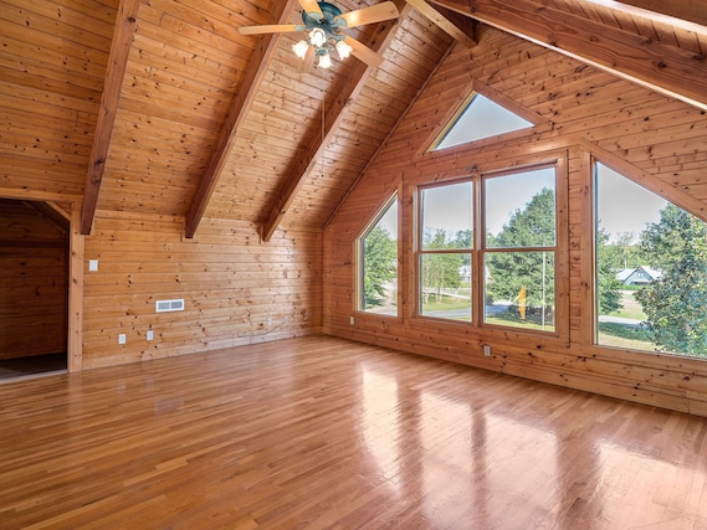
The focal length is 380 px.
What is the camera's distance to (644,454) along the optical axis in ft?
8.73

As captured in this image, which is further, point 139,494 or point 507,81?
point 507,81

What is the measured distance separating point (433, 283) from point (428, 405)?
2.27 meters

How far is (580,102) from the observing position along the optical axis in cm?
404

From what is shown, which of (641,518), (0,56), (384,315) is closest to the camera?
(641,518)

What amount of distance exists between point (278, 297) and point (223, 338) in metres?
1.19

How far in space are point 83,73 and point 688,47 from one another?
4.76 meters

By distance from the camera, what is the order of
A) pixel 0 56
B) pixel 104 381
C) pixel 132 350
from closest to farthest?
pixel 0 56 < pixel 104 381 < pixel 132 350

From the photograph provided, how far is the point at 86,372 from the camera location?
4.64 m

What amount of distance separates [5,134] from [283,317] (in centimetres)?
439

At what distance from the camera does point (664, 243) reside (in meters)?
3.62

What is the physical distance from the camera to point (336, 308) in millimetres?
7048

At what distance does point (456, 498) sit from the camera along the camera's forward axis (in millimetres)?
2148

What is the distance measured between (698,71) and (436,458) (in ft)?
9.60

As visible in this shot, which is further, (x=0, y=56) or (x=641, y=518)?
(x=0, y=56)

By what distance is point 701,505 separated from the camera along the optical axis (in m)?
2.10

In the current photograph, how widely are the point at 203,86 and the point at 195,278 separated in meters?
2.83

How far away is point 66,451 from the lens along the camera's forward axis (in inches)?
105

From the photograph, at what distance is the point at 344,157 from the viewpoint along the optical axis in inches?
235

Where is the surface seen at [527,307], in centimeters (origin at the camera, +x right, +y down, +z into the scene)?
(208, 50, 454)

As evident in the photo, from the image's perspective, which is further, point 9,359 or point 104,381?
point 9,359

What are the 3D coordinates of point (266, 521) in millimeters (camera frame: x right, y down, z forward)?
(-448, 1324, 1944)

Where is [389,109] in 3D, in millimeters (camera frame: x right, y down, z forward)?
(532, -2294, 5590)
